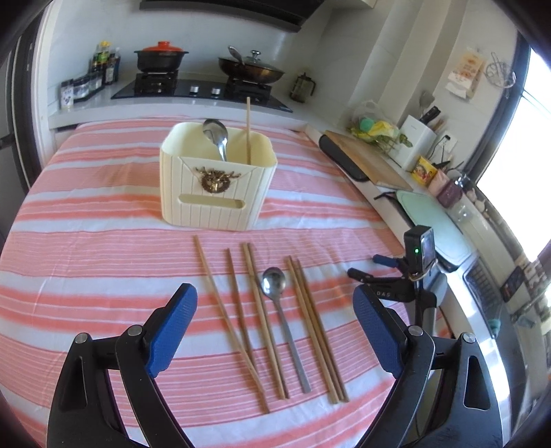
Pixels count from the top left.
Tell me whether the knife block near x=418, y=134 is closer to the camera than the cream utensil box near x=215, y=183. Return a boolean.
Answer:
False
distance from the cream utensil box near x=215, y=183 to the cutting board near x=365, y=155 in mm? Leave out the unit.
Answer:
572
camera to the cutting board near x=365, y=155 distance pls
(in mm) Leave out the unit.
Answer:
642
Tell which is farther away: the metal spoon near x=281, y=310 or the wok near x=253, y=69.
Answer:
wok
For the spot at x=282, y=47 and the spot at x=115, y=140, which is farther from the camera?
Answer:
spot at x=282, y=47
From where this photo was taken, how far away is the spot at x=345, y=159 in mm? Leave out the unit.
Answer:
614
